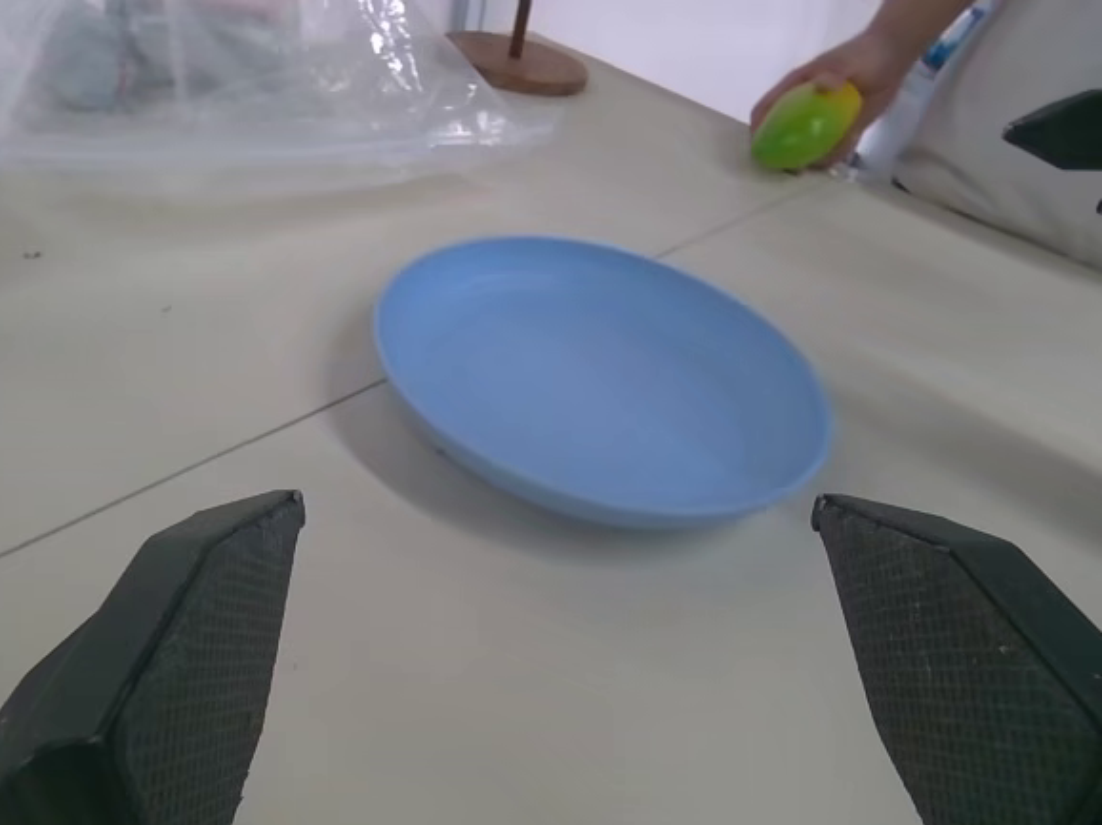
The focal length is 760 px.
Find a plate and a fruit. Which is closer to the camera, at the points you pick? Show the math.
Plate: pixel (601, 376), depth ≈ 33.1 cm
Fruit: pixel (809, 124), depth ≈ 59.4 cm
Compare the depths: 33.1 < 59.4
Closer to the camera: plate
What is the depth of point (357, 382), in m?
0.304
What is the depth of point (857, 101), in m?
0.612
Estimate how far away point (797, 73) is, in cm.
62.4
